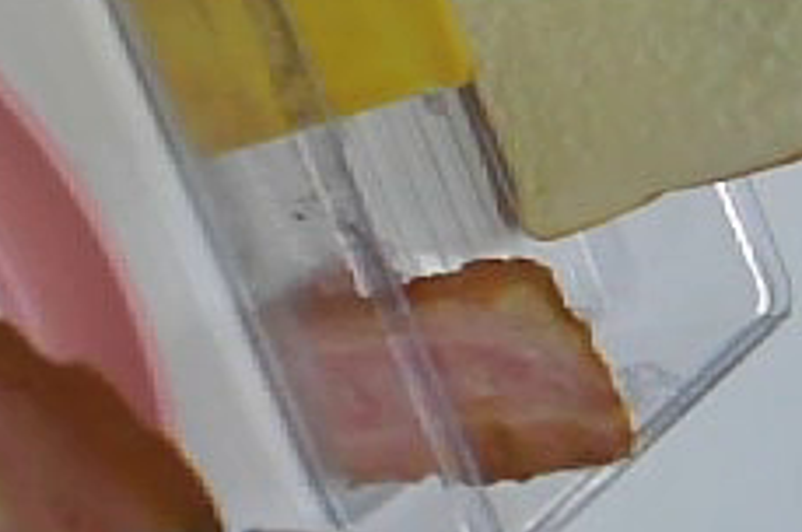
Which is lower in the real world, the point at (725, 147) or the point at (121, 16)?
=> point at (121, 16)
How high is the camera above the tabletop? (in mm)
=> 283
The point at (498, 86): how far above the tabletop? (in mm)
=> 17
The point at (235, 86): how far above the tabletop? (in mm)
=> 30
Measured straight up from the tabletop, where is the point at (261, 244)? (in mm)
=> 16
